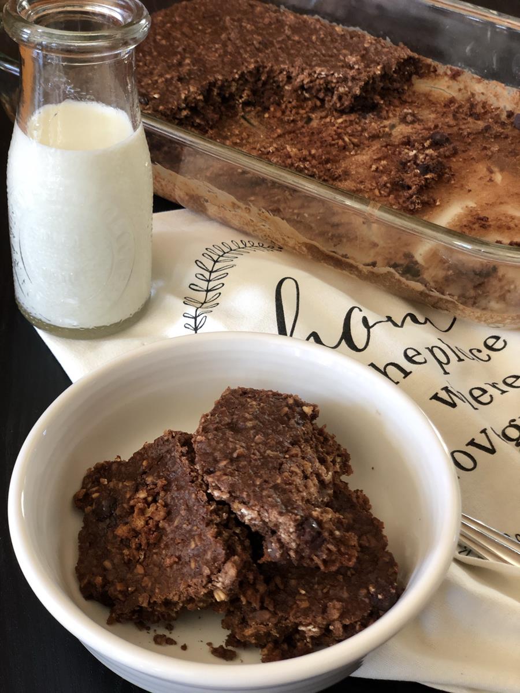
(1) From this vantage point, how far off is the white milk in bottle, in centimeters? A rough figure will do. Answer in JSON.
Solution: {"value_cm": 47}
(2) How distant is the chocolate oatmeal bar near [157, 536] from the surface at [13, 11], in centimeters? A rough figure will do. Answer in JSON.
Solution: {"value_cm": 21}
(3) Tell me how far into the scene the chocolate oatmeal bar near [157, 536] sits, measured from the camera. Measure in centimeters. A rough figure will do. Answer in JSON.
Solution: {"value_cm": 40}
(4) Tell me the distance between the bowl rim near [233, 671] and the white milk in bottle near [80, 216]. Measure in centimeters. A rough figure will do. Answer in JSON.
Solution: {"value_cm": 21}
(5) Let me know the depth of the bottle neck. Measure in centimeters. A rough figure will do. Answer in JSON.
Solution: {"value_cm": 46}
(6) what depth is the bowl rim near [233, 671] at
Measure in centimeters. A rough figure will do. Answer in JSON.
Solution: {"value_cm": 34}
